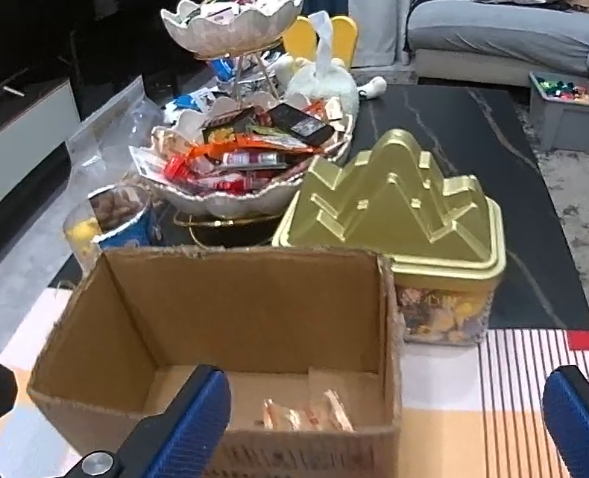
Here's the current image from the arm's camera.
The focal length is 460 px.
Input: Is the point at <376, 24> nearer to the camera than the point at <71, 304>, or the other way round?
(A) the point at <376, 24>
(B) the point at <71, 304>
Output: B
Input: Length of the straight line joining the point at <480, 398> and the point at <518, 18>?
(A) 171.2 cm
(B) 245.0 cm
Output: A
Input: what is distance of the point at <518, 18> to the camera
(A) 85.9 cm
(B) 153.2 cm
(C) 48.1 cm
Output: B
Input: Can you tell how far the point at <77, 311> is from the camera?
(A) 31.6 cm
(B) 8.0 cm
(C) 15.9 cm
Output: A
Input: Given the point at <5, 170> and the point at <480, 398>, return the one farther from the camera.
(A) the point at <480, 398>
(B) the point at <5, 170>
Output: B
